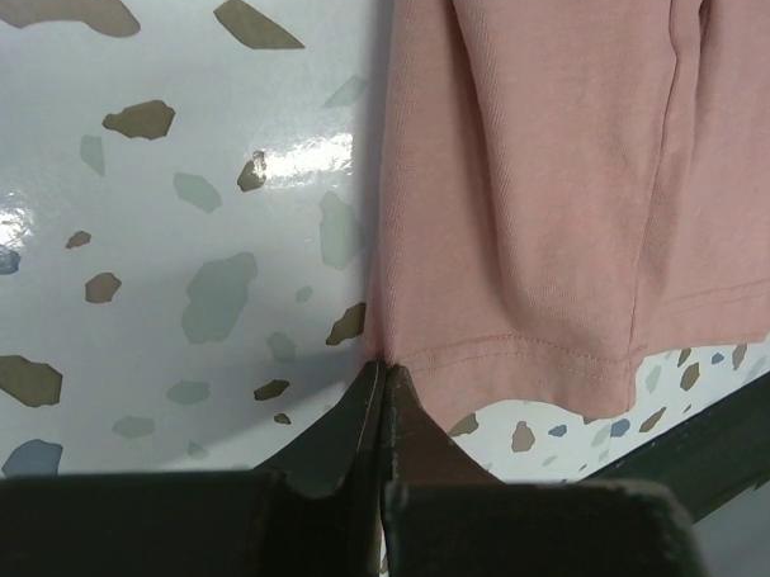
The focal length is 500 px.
Ignoring sideways offset, the pink cloth at column 596, row 194 is ahead of the fingertips along the gripper's pointing direction by 46 mm.
In the left-right direction, the pink cloth at column 596, row 194 is displaced from the claw by 67 mm to the right.
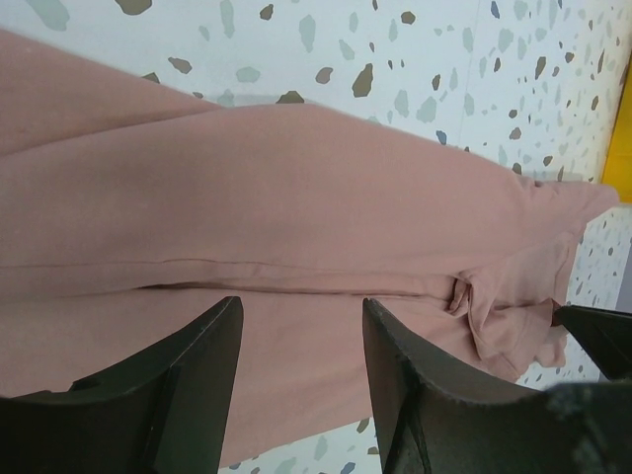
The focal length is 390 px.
Ignoring sideways offset, the pink cloth at column 303, row 211 is ahead of the fingertips along the gripper's pointing direction by 90 mm.
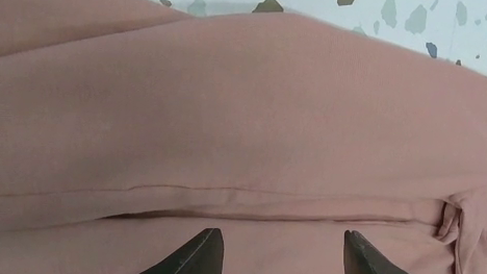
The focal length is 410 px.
Ignoring sideways offset, the pink cloth at column 287, row 131 is ahead of the fingertips along the gripper's pointing direction by 87 mm.
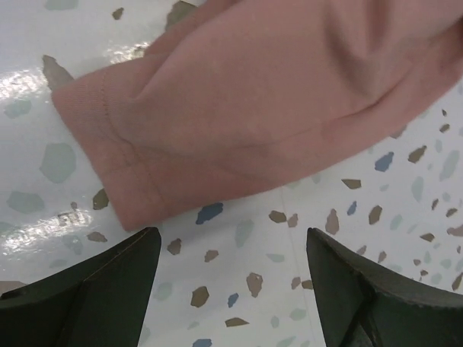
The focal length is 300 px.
Ignoring sideways offset, the pink cloth at column 257, row 93 is ahead of the fingertips along the gripper's pointing direction by 43 mm.
